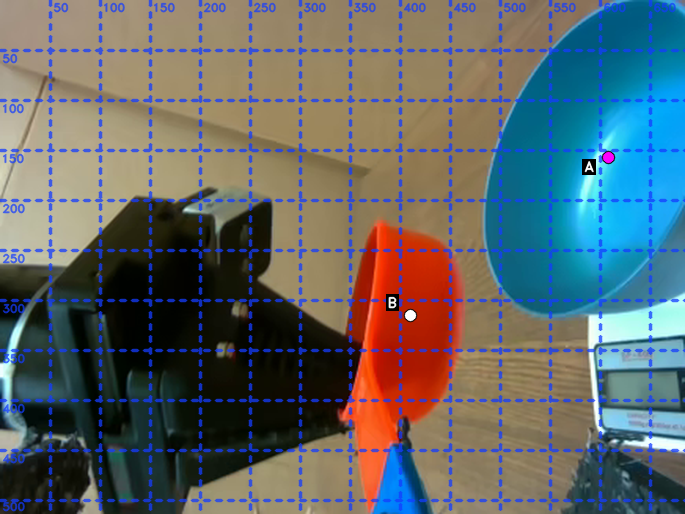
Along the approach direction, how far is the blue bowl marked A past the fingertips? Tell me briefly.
About 26 centimeters along the axis.

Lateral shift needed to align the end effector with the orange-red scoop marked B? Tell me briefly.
Just about 2 centimeters right.

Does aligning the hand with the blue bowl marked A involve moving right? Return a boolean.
true

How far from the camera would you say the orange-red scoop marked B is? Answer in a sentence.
The orange-red scoop marked B sits about 14 centimeters away.

